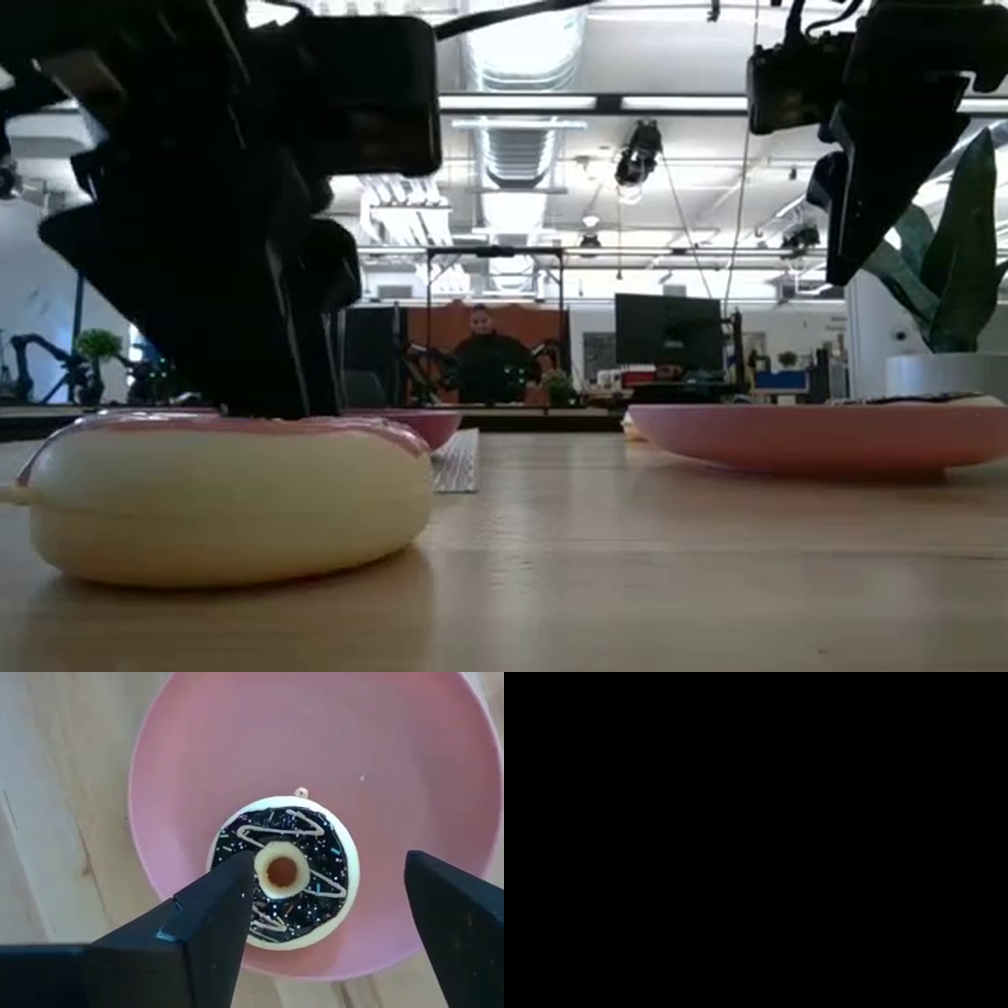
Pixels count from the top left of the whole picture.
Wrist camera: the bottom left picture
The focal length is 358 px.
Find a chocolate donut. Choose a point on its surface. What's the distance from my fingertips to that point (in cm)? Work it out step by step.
Where the fingertips would meet: at (337, 872), depth ≈ 10.9 cm
Chocolate donut: at (285, 877), depth ≈ 19.5 cm
Ahead = object depth − fingertip depth = 19.5 − 10.9 = 8.6 cm
Right of the fingertips ≈ -2.0 cm
Down from the fingertips ≈ 1.7 cm
Straight-line distance = √(ahead² + right² + down²) = √(8.6² + (-2.0)² + 1.7²) = 9.0 cm
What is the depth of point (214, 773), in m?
0.213
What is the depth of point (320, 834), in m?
0.187
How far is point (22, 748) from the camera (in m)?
0.231
